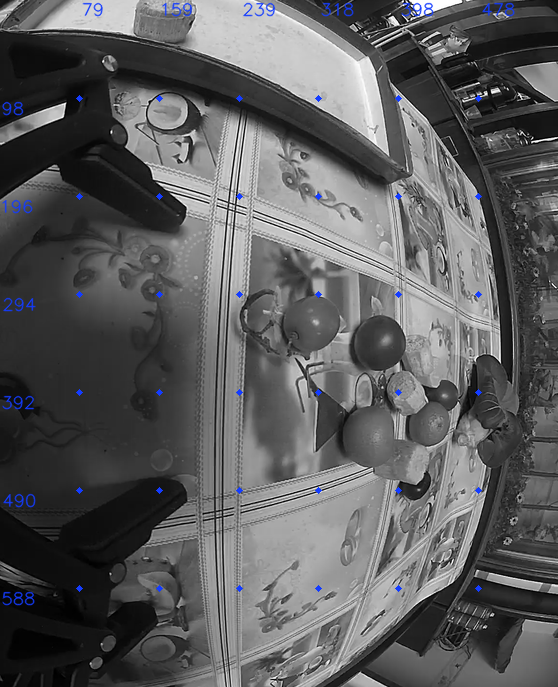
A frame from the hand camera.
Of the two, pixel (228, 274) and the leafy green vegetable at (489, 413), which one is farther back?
leafy green vegetable at (489, 413)

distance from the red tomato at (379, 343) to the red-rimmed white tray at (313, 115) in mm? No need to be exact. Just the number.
135

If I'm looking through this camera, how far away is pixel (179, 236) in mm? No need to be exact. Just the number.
112

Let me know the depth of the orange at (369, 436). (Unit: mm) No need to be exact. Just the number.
146

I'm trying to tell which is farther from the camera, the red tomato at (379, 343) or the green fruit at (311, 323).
red tomato

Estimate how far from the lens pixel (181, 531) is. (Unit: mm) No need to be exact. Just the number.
106

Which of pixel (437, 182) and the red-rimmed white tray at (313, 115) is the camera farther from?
pixel (437, 182)

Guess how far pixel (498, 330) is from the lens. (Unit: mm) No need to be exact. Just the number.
400

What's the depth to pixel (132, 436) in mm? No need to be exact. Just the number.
98

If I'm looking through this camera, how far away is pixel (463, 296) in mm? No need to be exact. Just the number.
333

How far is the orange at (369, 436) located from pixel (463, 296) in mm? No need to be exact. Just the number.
292

